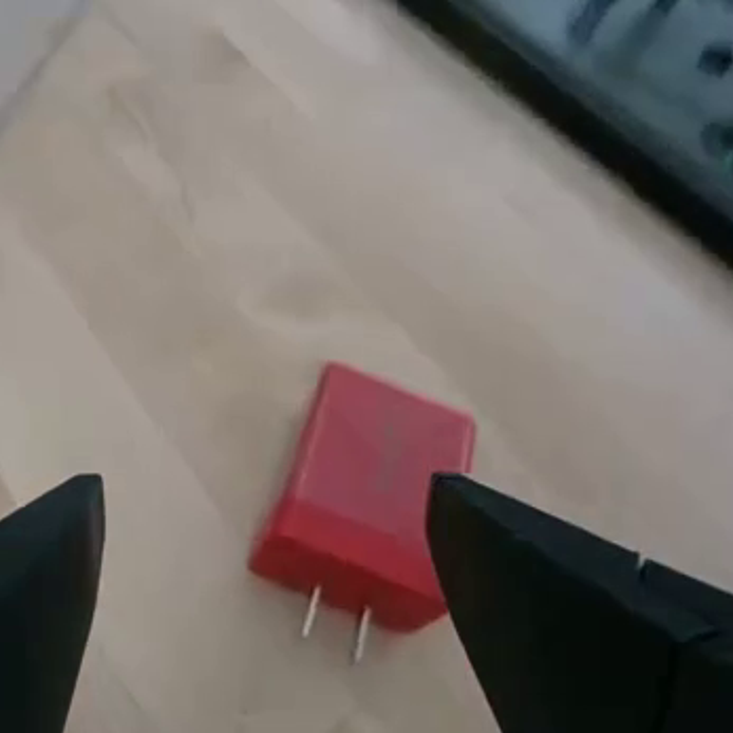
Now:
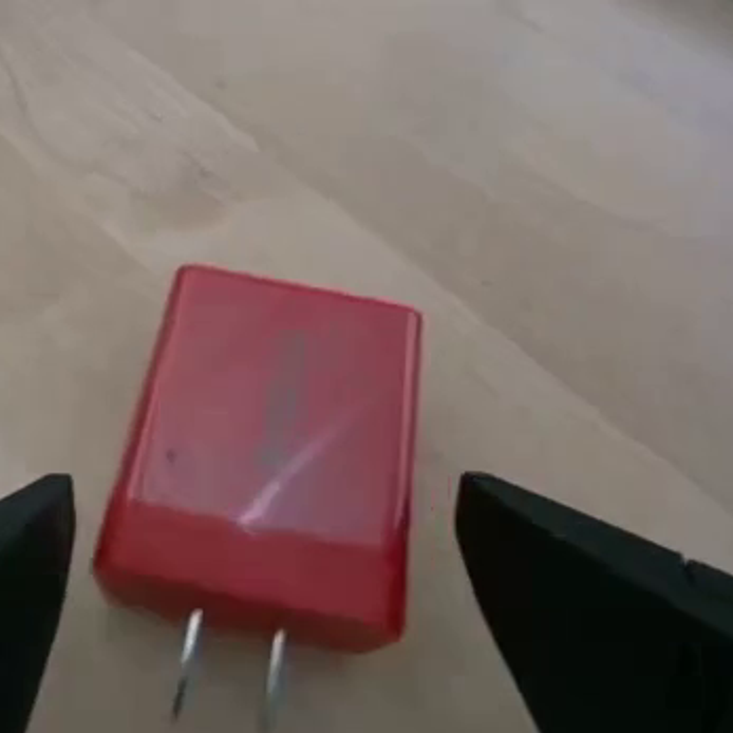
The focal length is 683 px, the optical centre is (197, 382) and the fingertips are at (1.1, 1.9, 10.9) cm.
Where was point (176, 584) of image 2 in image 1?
[320, 554]
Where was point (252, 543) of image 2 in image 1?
[368, 538]
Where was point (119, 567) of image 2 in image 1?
[286, 538]
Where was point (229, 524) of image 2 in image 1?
[354, 524]
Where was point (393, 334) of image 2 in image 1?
[456, 433]
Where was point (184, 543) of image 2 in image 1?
[327, 527]
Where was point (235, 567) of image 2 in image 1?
[357, 550]
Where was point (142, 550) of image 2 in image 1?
[301, 530]
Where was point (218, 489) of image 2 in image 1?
[346, 498]
